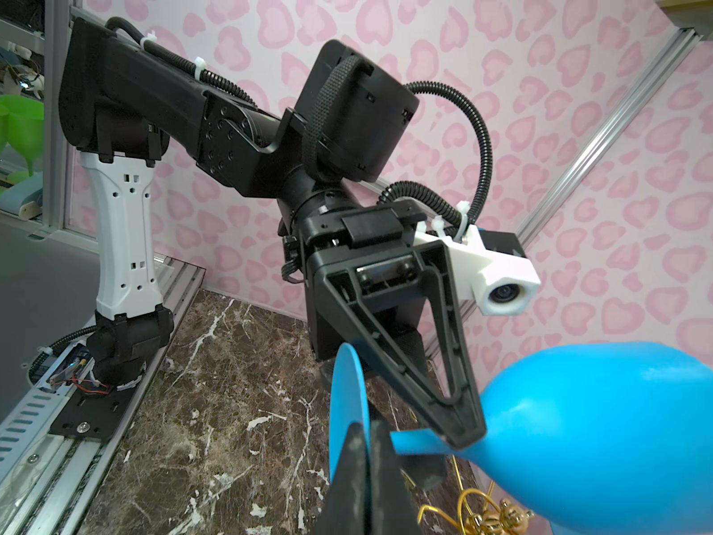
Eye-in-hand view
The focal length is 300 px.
<question>Determine whether the point at (642, 203) is located at a distance greater than 30 cm from the camera. Return a boolean.</question>
<answer>true</answer>
<question>The point at (413, 253) is how far from the camera? [centimetres]</question>
<answer>14.2 cm or so.</answer>
<question>How far does the point at (178, 72) lie from the point of view of this shot? [centimetres]</question>
<answer>The depth is 26.5 cm.</answer>
<question>Which of the point at (565, 143) and the point at (602, 20) is at the front, depth-wise?</question>
<answer>The point at (602, 20) is closest.</answer>
<question>Estimate the camera's range to the point at (658, 121). [centimetres]</question>
<answer>63.0 cm or so.</answer>
<question>Looking at this photo, what's the depth of the point at (267, 454)? [centimetres]</question>
<answer>It's about 51.6 cm away.</answer>
<question>Straight-line distance, the point at (413, 253) to the point at (602, 20)? [centimetres]</question>
<answer>I get 81.7 cm.</answer>
